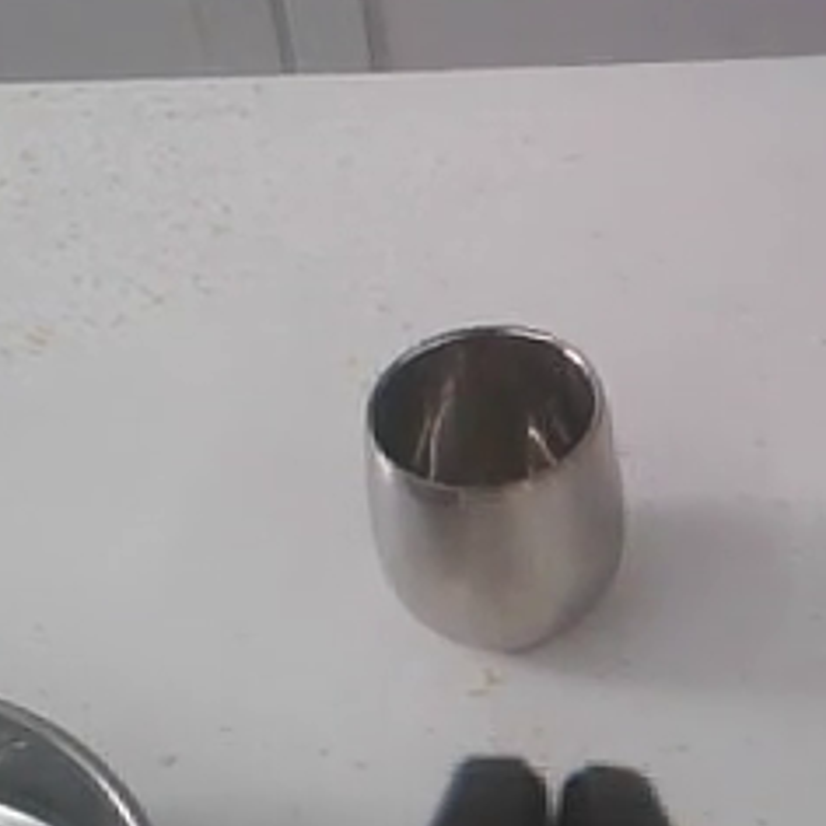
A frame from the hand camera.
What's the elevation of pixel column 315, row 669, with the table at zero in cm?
0.0
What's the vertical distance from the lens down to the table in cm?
39.7
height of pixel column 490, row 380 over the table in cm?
6.1
